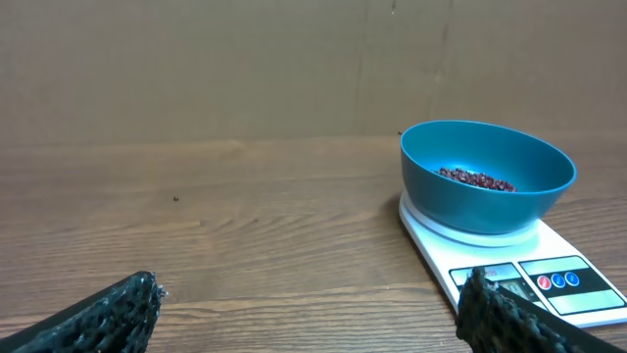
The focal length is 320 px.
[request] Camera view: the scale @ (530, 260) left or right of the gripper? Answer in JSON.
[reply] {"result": "right"}
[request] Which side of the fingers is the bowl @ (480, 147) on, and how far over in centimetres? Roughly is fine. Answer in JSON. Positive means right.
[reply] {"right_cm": 21}
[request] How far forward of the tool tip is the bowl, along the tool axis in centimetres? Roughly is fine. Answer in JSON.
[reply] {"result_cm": 31}
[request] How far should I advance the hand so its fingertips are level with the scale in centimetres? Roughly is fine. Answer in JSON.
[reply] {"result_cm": 17}
